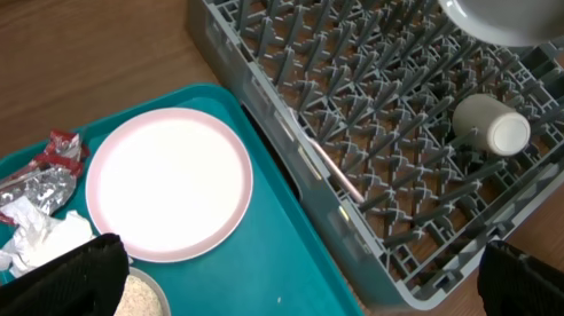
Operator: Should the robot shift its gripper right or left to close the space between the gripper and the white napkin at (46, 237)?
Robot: Left.
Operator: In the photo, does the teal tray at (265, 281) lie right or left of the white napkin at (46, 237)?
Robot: Right.
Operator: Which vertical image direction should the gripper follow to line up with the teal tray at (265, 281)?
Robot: Down.
